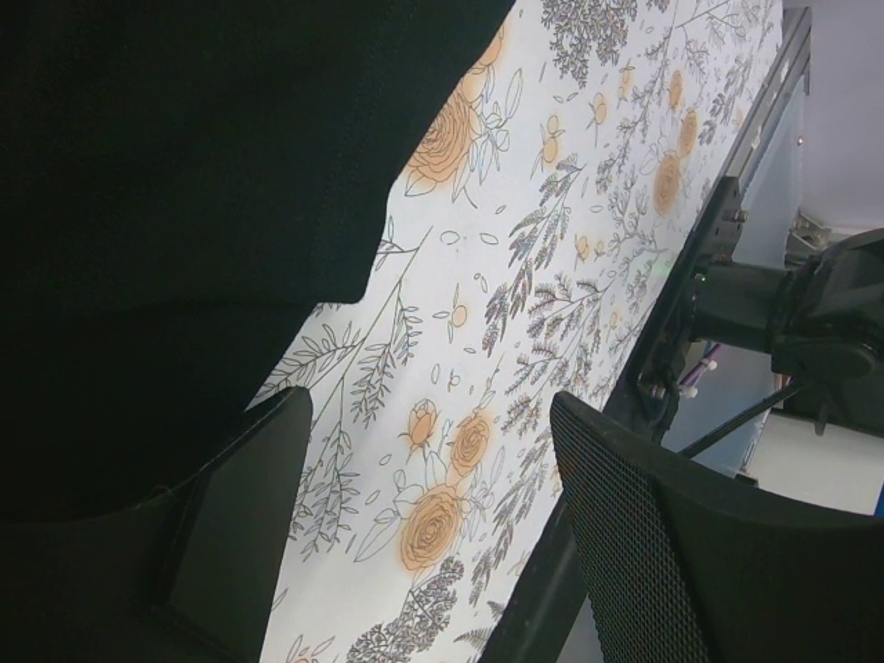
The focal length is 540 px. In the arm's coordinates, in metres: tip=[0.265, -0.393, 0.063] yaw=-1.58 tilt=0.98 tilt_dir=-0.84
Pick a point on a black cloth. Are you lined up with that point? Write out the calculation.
Black cloth: pixel (203, 158)
Going straight down, the gripper lands at: (324, 364)
Error right in the image ≈ -0.044 m
Error up in the image ≈ 0.064 m
Image right, in the arm's axes = (cos(yaw), sin(yaw)) = (cos(-1.58), sin(-1.58)) = (-0.009, -1.000)
Image up, in the arm's axes = (-sin(yaw), cos(yaw)) = (1.000, -0.009)
Move = error right · image right + error up · image up = -0.044 · (-0.009, -1.000) + 0.064 · (1.000, -0.009) = (0.064, 0.043) m
New position = tip + move = (0.265, -0.393) + (0.064, 0.043) = (0.329, -0.350) m
Length of the move = √(0.064² + 0.043²) = 0.077 m
Lined up (within 0.02 m)? 0.077 ≥ 0.02, so no
